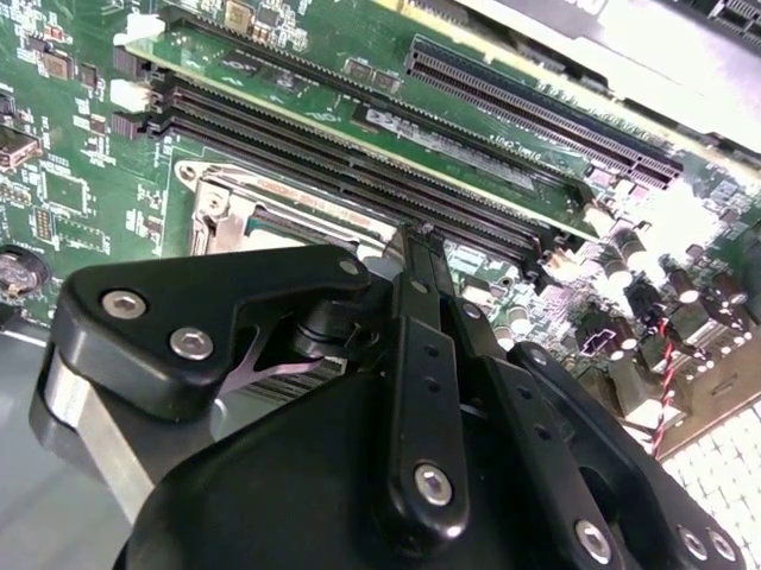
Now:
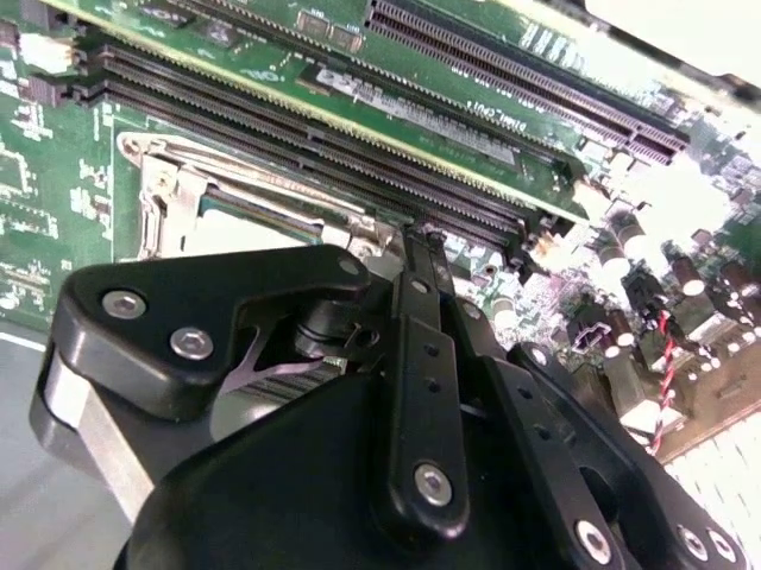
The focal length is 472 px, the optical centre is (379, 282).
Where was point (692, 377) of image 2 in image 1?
[689, 377]
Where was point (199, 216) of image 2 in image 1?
[245, 235]
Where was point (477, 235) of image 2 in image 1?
[496, 251]
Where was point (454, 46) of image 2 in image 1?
[480, 90]
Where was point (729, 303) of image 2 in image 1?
[720, 310]
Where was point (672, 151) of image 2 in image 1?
[667, 178]
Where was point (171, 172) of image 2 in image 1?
[223, 195]
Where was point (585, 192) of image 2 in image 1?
[594, 214]
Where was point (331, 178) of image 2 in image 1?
[368, 201]
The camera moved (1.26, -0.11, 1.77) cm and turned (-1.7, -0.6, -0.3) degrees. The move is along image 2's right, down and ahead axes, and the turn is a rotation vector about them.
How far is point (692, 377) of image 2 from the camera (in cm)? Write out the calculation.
Same point in image 1: (689, 377)
Lens distortion: small
Corrected for the turn = (689, 377) rotated by (1.7, 0.6, 0.3) degrees = (694, 365)
Disparity in y = 365 − 377 = -12 px
Pixels from centre = 365 − 282 = 83 px
Depth = (focal length × move down − pixels from centre × move ahead) / disparity = (472 × (-0.11) − 83 × 1.77) / (-12) = (-51.92 − 146.91) / (-12) = -198.83 / (-12) = 16.6 cm
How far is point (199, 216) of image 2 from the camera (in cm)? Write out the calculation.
Same point in image 1: (245, 235)
Lens distortion: small
Corrected for the turn = (245, 235) rotated by (1.7, 0.6, 0.3) degrees = (250, 220)
Disparity in x = 250 − 199 = 51 px
Pixels from centre = 250 − 379 = -129 px
Depth = (focal length × move right − pixels from centre × move ahead) / disparity = (472 × 1.26 − (-129) × 1.77) / 51 = (594.72 − (-228.33)) / 51 = 823.05 / 51 = 16.1 cm
